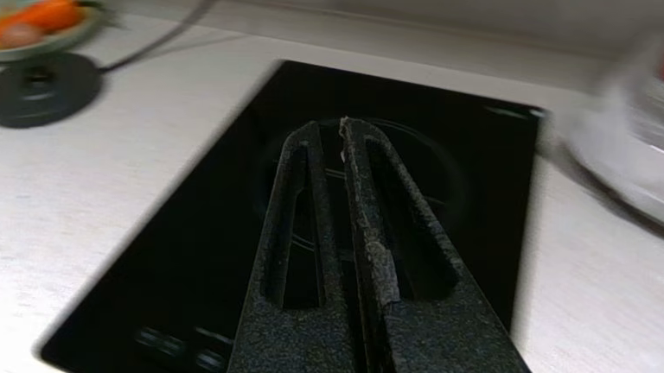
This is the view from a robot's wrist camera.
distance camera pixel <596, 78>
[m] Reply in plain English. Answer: Pixel <596, 78> appears at a camera distance of 0.62 m.
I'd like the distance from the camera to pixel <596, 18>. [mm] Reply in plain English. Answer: Along the camera's viewing axis, pixel <596, 18> is 591 mm out.
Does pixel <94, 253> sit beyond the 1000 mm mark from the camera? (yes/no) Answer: no
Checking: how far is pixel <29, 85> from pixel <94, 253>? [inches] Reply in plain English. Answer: The actual distance between pixel <29, 85> and pixel <94, 253> is close to 11 in.
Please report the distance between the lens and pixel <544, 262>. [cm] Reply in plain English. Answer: The range from the camera to pixel <544, 262> is 46 cm.
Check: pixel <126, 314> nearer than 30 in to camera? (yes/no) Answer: yes
